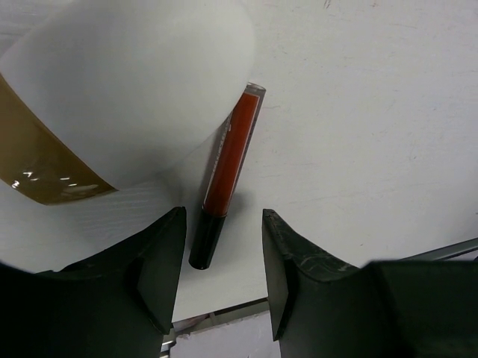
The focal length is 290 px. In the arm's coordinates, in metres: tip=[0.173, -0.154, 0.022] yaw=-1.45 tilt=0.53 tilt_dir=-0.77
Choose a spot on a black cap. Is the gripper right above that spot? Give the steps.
Black cap: pixel (210, 225)
Going straight down, the gripper lands at: (219, 210)
Gap right in the picture ≈ -0.005 m
Gap up in the picture ≈ -0.009 m
Picture right, in the arm's axes = (cos(yaw), sin(yaw)) = (cos(-1.45), sin(-1.45)) = (0.121, -0.993)
Picture up, in the arm's axes = (-sin(yaw), cos(yaw)) = (0.993, 0.121)
Move = gap right · picture right + gap up · picture up = -0.005 · (0.121, -0.993) + (-0.009) · (0.993, 0.121) = (-0.010, 0.004) m
Goal = tip + move = (0.173, -0.154) + (-0.010, 0.004) = (0.163, -0.150) m
Distance to move = √((-0.010)² + 0.004²) = 0.011 m
Lined up (within 0.02 m)? 0.011 < 0.02, so yes
